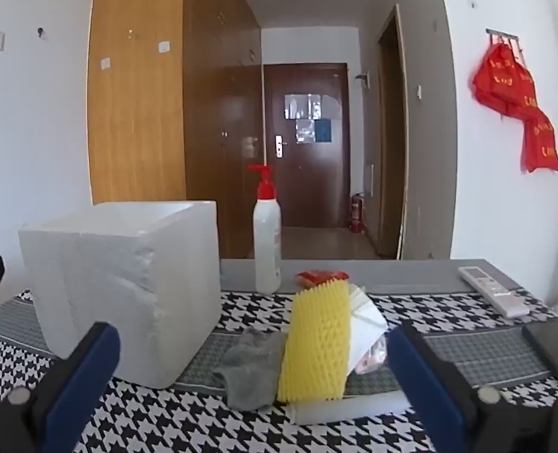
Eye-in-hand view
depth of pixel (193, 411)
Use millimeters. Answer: 255 millimeters
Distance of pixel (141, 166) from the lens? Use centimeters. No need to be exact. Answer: 154 centimeters
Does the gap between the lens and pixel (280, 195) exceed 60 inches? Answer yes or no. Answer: yes
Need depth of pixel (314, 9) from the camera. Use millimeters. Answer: 3006 millimeters
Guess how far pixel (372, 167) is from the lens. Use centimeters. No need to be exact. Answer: 326 centimeters
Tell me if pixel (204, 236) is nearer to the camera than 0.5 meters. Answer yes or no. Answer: yes
